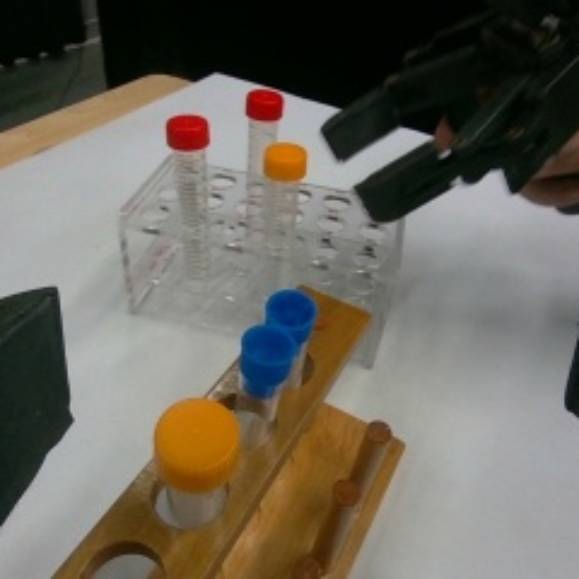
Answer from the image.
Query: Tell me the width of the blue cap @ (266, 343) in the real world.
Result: 15 mm.
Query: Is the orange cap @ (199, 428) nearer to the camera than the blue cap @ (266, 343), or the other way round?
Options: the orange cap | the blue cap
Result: the orange cap
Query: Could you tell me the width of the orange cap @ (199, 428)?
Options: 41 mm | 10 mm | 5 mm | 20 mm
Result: 20 mm
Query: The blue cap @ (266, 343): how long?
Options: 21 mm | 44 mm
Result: 21 mm
